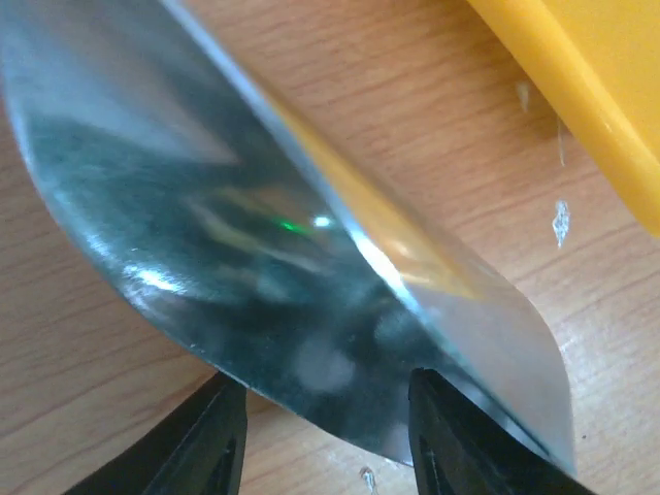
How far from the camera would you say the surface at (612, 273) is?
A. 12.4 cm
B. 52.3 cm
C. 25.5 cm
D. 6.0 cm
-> A
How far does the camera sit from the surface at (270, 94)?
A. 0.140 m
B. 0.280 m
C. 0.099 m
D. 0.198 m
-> C
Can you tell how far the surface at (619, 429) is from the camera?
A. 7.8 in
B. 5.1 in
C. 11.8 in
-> B
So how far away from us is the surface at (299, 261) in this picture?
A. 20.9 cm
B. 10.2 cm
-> B
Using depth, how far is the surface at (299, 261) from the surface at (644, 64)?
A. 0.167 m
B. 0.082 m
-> B
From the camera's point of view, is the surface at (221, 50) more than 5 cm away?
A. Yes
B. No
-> A
